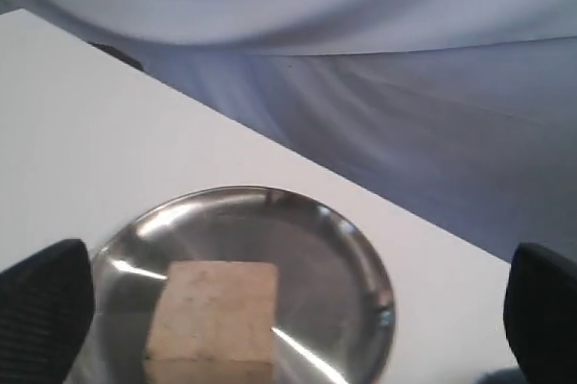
Prompt: What side-to-side motion aligns the claw with the cube @ (214, 338)?
Response: Left: 5 centimetres

Prompt: By how much should the gripper move forward to bring its tips level with the cube @ (214, 338)?
Response: 17 centimetres

Prompt: wrist view, how much up or down to line the jaws with the cube @ (214, 338)?
Response: Down: 14 centimetres

